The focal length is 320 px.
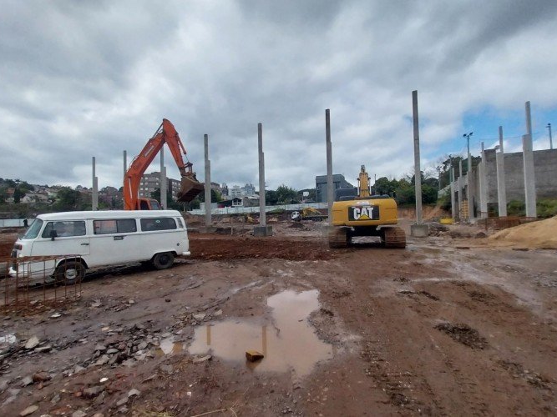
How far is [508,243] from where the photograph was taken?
1332 centimetres

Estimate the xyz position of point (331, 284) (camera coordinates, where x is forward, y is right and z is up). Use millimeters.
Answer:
(6936, 1183, -1692)

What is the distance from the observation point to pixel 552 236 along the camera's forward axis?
12.2 meters

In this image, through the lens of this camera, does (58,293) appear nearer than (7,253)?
Yes

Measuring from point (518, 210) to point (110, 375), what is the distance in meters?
34.2

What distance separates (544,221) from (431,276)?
10.6 metres

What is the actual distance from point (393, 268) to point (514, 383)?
5506mm

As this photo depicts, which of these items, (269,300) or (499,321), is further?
(269,300)

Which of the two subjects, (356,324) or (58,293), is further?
(58,293)

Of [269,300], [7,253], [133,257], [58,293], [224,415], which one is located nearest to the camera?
[224,415]

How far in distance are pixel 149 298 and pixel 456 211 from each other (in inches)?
1602

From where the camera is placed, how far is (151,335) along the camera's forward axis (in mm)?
4559

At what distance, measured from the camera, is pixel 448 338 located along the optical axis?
401 centimetres

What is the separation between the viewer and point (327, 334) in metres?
4.30

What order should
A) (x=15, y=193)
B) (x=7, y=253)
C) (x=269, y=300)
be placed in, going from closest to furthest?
1. (x=269, y=300)
2. (x=7, y=253)
3. (x=15, y=193)

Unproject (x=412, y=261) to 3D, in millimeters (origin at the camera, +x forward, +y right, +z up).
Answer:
(9359, 4027, -1593)

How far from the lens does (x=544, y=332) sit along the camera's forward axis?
4.07 metres

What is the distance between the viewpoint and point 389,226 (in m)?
13.1

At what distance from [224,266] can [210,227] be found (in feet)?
47.2

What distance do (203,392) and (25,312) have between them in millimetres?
4682

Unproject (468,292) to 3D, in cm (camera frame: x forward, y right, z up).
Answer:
(593, 362, -160)

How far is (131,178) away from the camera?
16.4 meters

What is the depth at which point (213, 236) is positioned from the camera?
21580 mm
